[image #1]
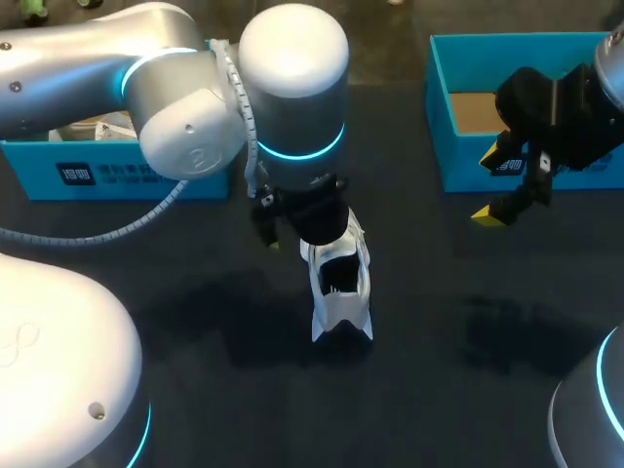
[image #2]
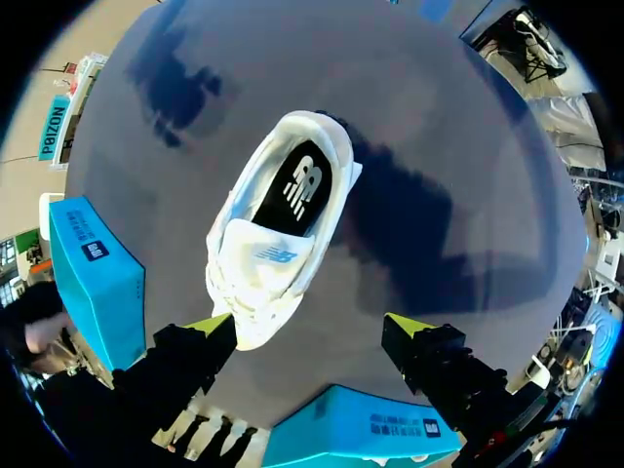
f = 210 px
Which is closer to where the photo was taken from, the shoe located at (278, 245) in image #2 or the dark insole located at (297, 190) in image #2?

the shoe

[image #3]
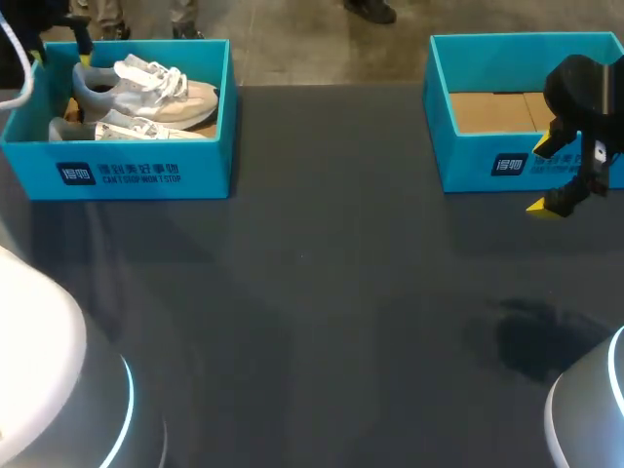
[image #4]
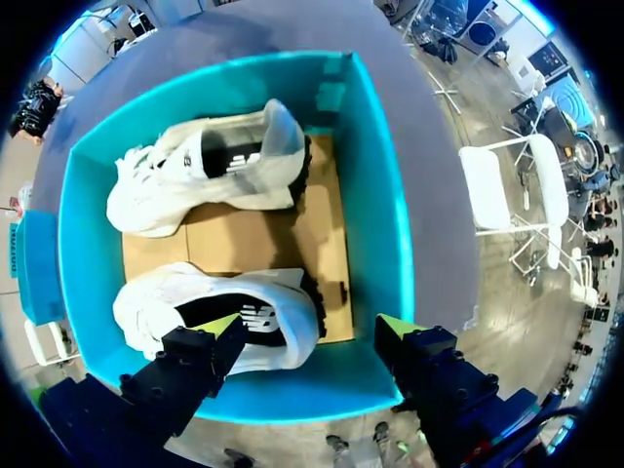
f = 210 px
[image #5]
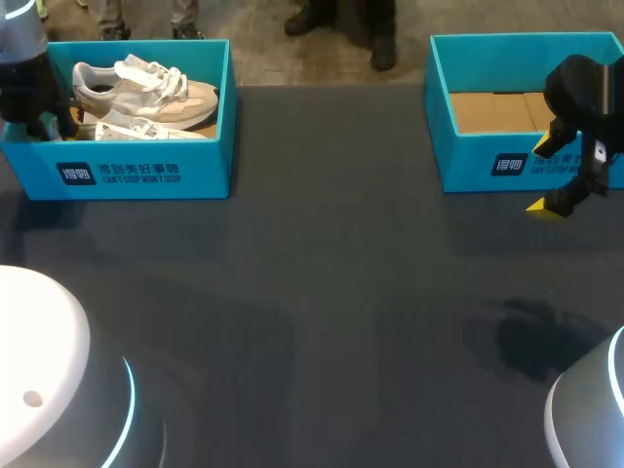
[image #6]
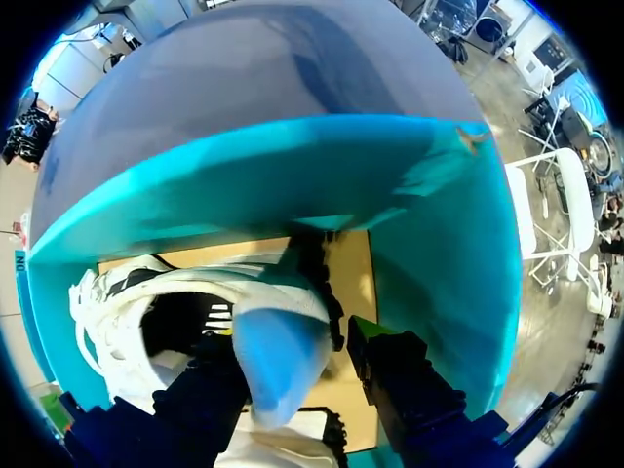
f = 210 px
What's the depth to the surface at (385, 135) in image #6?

~3.9 cm

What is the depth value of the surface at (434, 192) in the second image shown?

~21.7 cm

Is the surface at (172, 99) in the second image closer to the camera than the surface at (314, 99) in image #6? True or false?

false

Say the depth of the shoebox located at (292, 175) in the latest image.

~5.6 cm

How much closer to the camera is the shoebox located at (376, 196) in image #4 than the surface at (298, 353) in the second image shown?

14.4 cm

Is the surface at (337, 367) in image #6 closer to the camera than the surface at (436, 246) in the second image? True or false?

true

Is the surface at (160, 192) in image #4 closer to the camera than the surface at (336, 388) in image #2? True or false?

true

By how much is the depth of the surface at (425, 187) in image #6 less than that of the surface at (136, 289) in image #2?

21.7 cm

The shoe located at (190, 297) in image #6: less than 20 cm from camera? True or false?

true

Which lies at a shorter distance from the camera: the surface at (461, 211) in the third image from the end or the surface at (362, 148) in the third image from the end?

the surface at (362, 148) in the third image from the end

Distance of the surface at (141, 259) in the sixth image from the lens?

~16.1 cm

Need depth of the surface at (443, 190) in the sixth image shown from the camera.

~6.0 cm

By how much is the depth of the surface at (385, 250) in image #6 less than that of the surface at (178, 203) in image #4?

3.4 cm

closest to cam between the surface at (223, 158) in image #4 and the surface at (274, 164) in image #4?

the surface at (274, 164) in image #4

